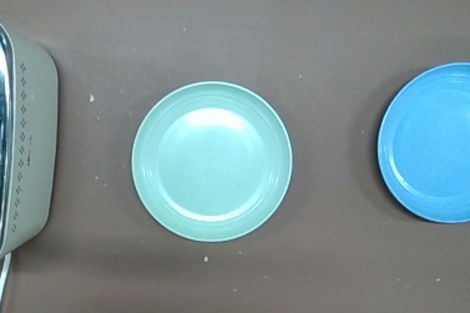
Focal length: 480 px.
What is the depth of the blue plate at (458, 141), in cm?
59.7
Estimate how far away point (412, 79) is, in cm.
59.0
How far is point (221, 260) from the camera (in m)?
0.646
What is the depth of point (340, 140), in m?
0.622
